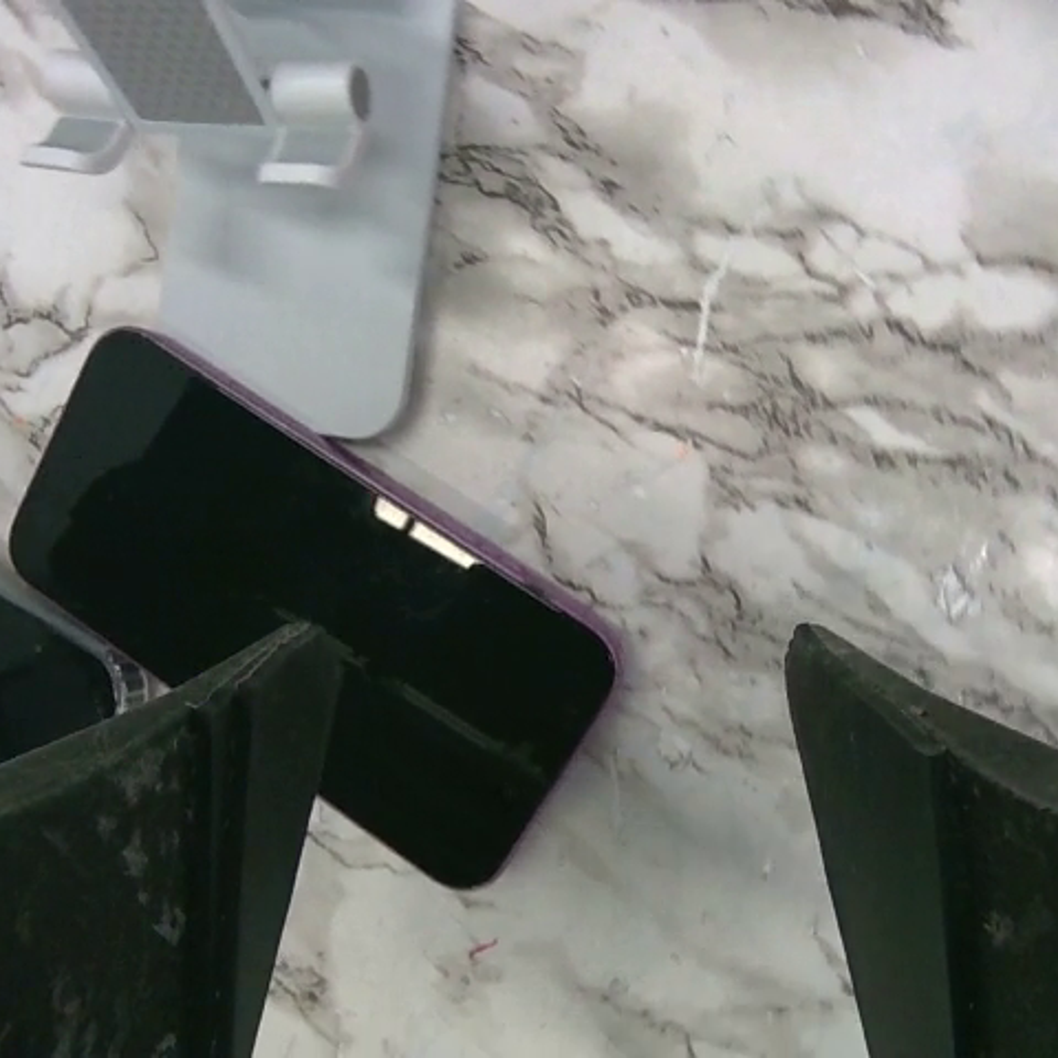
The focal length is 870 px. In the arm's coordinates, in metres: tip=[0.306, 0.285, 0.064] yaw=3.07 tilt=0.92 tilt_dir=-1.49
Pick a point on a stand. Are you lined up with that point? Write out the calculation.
Stand: at (296, 287)
Where the gripper would land, going straight down: (598, 632)
Error right in the image: about -0.069 m
Error up in the image: about 0.081 m
Image right, in the arm's axes = (cos(yaw), sin(yaw)) = (cos(3.07), sin(3.07)) = (-0.997, 0.072)
Image up, in the arm's axes = (-sin(yaw), cos(yaw)) = (-0.072, -0.997)
Move = error right * image right + error up * image up = -0.069 * (-0.997, 0.072) + 0.081 * (-0.072, -0.997) = (0.063, -0.086) m
Goal = tip + move = (0.306, 0.285) + (0.063, -0.086) = (0.369, 0.199) m
Length of the move = sqrt(0.063^2 + (-0.086)^2) = 0.107 m
Lined up (within 0.02 m)? 0.107 >= 0.02, so no
